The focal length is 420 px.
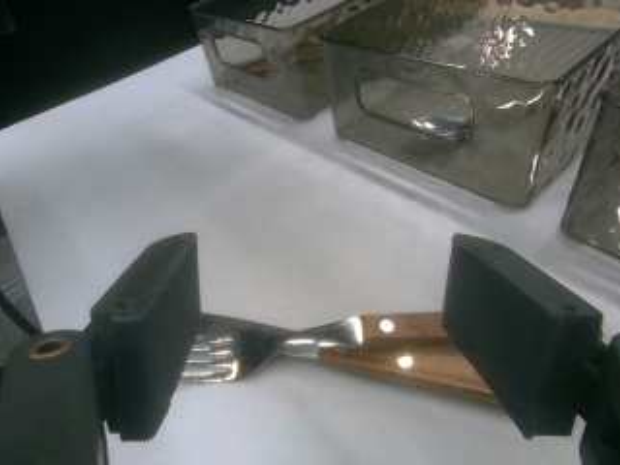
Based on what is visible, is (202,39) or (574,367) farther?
(202,39)

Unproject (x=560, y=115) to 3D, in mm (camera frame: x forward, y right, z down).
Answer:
(212, 122, -57)

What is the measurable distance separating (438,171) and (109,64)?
3.826 feet

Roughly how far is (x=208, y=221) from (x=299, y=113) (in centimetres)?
13.0

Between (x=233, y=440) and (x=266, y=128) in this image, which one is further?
(x=266, y=128)

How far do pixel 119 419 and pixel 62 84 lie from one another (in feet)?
4.245

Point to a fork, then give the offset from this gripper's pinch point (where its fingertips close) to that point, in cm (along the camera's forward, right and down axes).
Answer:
[256, 351], offset (8.1, -2.7, 4.9)

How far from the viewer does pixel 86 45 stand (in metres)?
1.086

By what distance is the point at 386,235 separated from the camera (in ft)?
0.810

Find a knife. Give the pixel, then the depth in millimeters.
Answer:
(415, 367), 176 millimeters

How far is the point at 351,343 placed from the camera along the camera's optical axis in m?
0.180

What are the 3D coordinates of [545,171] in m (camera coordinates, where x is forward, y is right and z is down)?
(0.238, 0.128, -0.033)

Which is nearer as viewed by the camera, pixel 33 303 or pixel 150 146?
pixel 33 303

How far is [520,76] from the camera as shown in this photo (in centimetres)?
34.6

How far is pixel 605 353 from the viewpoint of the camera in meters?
0.070

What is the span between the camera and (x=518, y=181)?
232mm

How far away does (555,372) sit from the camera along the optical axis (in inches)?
2.84

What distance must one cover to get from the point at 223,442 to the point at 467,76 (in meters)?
0.205

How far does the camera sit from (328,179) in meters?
0.293
